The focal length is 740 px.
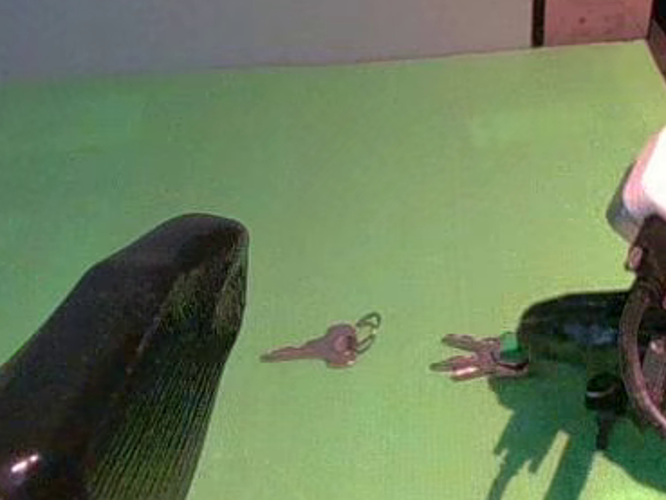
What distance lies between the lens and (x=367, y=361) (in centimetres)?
38.4

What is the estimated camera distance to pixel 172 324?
0.077 metres

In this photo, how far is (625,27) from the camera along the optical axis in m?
0.992

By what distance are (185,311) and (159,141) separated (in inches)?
19.50

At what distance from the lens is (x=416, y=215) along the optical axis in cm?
45.9

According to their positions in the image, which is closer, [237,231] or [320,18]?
[237,231]

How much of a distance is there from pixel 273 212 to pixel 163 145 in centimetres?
12.4

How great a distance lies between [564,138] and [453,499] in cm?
27.7

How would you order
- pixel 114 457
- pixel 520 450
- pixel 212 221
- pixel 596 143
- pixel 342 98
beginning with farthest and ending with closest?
pixel 342 98 > pixel 596 143 > pixel 520 450 > pixel 212 221 > pixel 114 457

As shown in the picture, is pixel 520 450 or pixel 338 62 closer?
pixel 520 450

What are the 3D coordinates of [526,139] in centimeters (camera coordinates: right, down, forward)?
(13.6, -7.7, 50.2)

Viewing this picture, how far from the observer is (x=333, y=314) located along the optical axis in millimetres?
410

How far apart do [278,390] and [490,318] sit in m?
0.116

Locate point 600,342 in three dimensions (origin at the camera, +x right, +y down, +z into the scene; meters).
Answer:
(0.113, 0.039, 0.302)

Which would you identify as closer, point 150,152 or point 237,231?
point 237,231

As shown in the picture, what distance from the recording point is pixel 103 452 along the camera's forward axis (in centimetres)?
6.6

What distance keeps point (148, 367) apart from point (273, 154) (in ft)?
1.514

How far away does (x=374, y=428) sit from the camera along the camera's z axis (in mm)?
356

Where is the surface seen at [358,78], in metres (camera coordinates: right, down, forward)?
(0.021, -0.138, 0.589)

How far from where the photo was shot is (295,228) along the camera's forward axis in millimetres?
466

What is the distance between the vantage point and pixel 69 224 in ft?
1.641

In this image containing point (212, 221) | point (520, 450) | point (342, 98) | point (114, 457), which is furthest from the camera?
point (342, 98)
